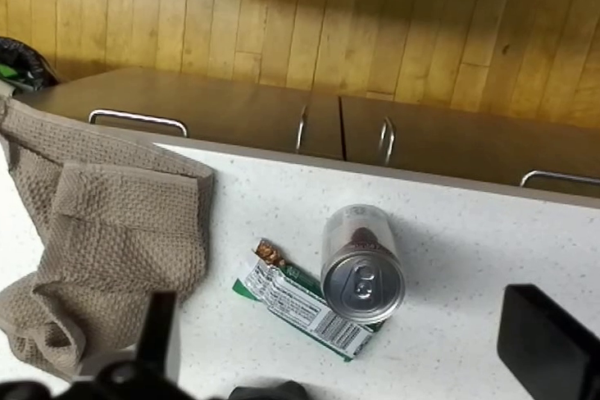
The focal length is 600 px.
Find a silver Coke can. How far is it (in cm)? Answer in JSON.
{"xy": [362, 278], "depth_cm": 40.1}
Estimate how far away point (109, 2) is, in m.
1.371
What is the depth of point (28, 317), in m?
0.523
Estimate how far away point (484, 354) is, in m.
0.523
